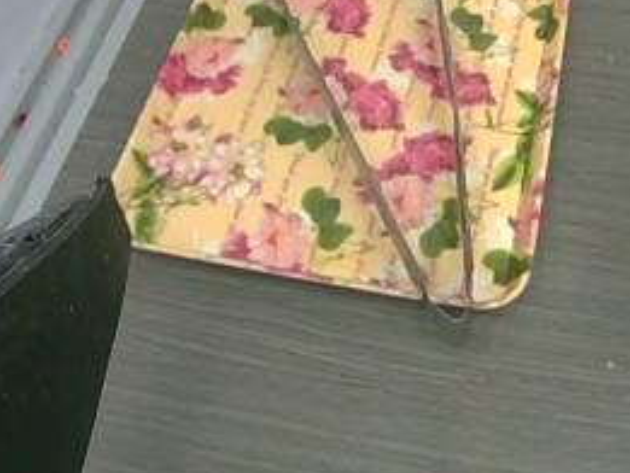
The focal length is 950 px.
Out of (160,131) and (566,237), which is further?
(160,131)

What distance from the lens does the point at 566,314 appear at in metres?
0.445

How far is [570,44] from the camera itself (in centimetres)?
53.0

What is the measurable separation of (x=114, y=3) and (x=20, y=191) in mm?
139

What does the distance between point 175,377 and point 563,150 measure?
0.740 feet

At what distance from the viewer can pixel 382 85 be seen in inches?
20.34

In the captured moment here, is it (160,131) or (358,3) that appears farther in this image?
(358,3)

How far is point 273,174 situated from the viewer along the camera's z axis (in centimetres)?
49.3

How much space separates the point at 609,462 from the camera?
409 mm

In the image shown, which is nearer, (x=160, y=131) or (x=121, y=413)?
(x=121, y=413)

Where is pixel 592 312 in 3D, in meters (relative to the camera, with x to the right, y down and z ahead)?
(0.131, 0.036, 0.444)

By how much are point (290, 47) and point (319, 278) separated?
0.493ft

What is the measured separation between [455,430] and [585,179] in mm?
149

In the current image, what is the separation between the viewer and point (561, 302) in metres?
0.447

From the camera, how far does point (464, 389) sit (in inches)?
16.97

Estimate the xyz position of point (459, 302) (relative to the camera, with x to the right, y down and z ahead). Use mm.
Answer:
(67, 30, 442)

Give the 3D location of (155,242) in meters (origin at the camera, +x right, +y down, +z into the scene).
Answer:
(-0.077, 0.002, 0.480)

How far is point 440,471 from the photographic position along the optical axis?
414 mm

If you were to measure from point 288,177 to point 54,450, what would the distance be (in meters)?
0.368

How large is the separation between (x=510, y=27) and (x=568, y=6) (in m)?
0.037

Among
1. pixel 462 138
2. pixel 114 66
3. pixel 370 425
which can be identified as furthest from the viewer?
pixel 114 66

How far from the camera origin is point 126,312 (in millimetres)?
466

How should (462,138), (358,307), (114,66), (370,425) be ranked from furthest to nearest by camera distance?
1. (114,66)
2. (462,138)
3. (358,307)
4. (370,425)
